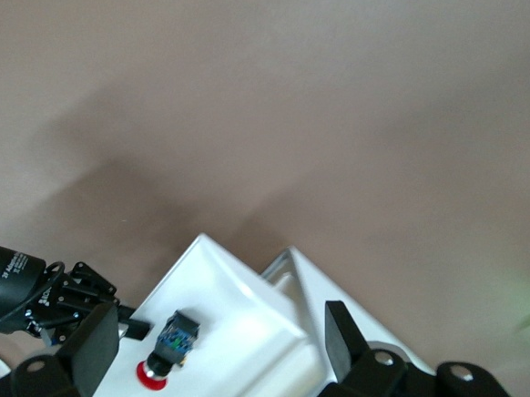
Q1. Which direction, right or left, would you tug the button at pixel (169, 347) to get it nearer the middle of the image?
[a] left
[b] right
A1. [b]

Q2. Pushing the button at pixel (169, 347) rightward: does that bring it nearer the image centre?
[a] no
[b] yes
A2. [b]

